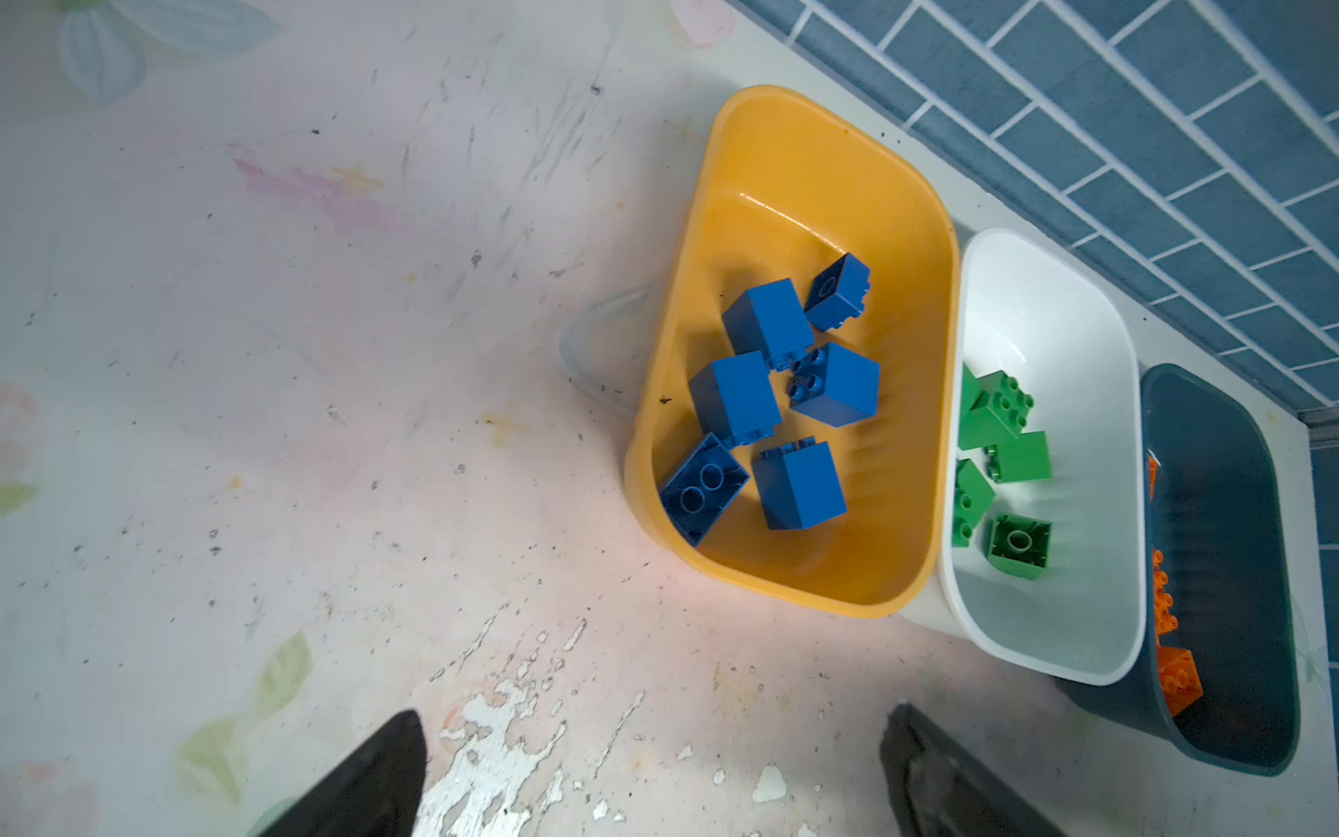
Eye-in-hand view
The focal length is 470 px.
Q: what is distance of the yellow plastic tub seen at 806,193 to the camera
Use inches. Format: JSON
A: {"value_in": 11.8}
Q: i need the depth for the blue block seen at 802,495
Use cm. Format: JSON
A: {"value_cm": 25.1}
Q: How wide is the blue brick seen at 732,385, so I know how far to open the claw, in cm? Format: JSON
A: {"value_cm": 4.2}
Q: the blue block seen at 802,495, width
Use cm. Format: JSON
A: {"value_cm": 4.3}
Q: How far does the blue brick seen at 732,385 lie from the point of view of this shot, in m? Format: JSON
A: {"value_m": 0.248}
